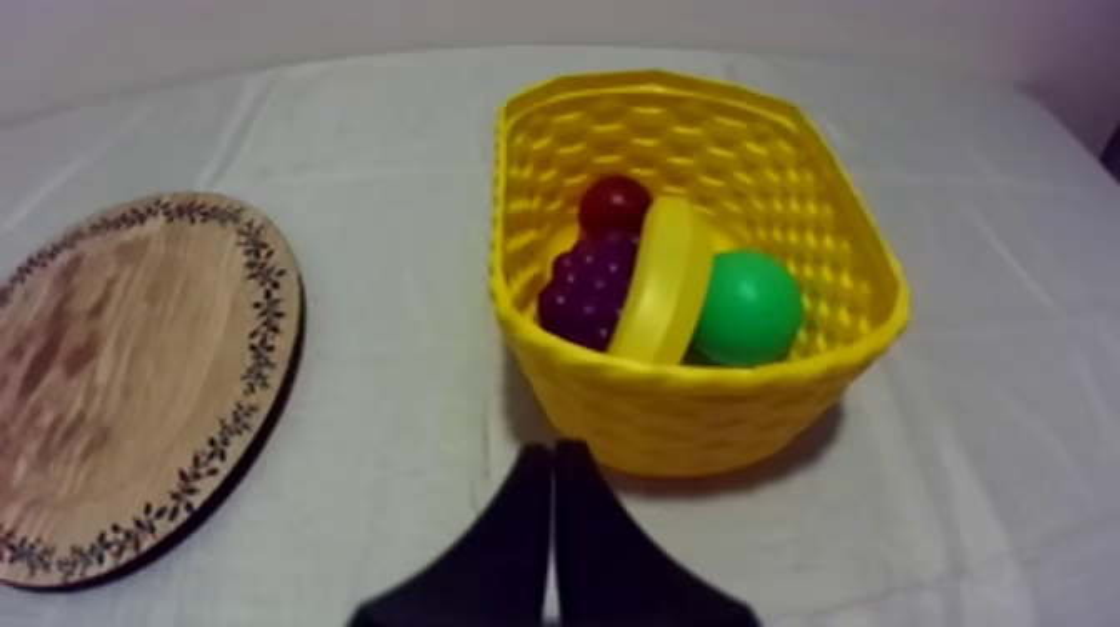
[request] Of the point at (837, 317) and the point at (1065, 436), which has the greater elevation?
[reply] the point at (837, 317)
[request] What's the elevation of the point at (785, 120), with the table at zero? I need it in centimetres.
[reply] about 9.5 cm
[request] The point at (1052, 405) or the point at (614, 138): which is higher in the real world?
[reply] the point at (614, 138)
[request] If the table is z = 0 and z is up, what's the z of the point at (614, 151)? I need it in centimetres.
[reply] about 5.3 cm
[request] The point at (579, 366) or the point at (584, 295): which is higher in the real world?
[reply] the point at (579, 366)
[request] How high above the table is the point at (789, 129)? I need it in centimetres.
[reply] about 9.2 cm
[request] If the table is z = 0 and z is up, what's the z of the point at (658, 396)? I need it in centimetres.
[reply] about 9.2 cm
